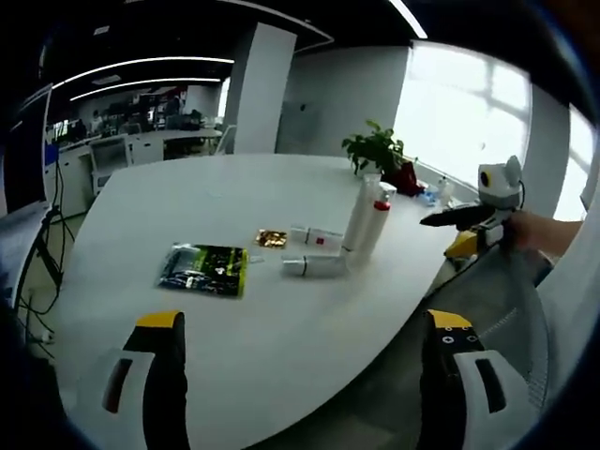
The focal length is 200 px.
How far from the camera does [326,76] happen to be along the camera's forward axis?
2.70 meters

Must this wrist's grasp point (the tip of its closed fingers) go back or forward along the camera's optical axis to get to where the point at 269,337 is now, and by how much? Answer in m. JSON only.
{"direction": "forward", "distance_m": 0.110}

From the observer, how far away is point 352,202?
0.73 metres

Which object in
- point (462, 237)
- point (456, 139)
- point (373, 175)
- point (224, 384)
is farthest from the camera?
point (456, 139)

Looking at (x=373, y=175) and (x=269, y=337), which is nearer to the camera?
(x=269, y=337)

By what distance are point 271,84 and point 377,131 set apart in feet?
7.43

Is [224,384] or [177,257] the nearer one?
[224,384]

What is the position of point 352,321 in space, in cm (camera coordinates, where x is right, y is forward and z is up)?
(7.5, 27.8, -15.1)

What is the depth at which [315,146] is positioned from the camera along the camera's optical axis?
127.98 inches

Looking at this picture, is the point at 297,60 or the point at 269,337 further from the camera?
the point at 297,60

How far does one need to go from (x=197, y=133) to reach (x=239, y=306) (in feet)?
8.62

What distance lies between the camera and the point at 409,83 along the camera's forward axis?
185.6cm

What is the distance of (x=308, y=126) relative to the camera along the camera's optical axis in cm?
323.9

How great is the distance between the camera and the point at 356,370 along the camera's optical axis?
8.00 inches

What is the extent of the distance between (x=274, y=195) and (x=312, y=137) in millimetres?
2977

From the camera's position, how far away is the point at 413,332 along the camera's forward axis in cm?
26.1

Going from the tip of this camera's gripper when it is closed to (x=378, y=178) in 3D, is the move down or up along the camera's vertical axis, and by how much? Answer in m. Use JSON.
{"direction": "up", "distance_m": 0.136}

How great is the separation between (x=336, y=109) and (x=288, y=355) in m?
3.30

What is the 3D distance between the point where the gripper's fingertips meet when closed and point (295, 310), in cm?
17.8

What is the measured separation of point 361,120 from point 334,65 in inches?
48.25

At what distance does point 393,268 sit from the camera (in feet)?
1.36

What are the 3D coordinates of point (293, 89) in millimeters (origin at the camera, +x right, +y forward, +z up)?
(-201, 3268, 2672)

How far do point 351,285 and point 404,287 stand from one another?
0.12m

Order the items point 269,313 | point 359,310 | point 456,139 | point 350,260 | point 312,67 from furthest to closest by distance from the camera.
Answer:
1. point 312,67
2. point 456,139
3. point 350,260
4. point 359,310
5. point 269,313

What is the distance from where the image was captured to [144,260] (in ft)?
0.94

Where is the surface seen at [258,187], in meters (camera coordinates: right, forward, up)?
(-0.165, 0.693, 0.135)

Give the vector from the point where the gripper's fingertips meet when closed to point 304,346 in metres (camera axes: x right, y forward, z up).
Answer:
(0.003, 0.106, -0.112)
